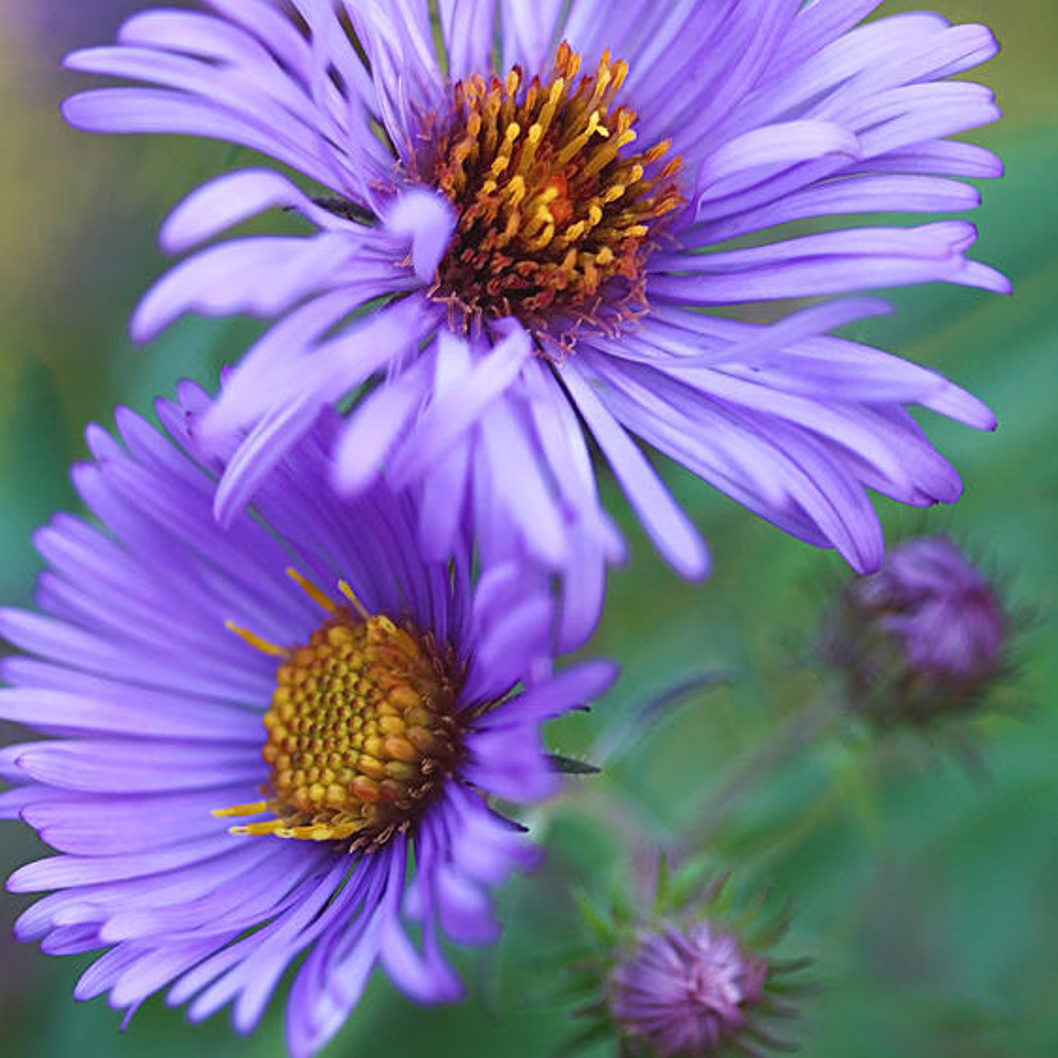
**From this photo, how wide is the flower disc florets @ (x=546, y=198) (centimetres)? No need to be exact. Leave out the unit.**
1

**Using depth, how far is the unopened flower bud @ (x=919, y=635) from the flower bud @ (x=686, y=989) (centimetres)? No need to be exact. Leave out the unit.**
2

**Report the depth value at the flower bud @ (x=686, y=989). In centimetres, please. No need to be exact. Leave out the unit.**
10

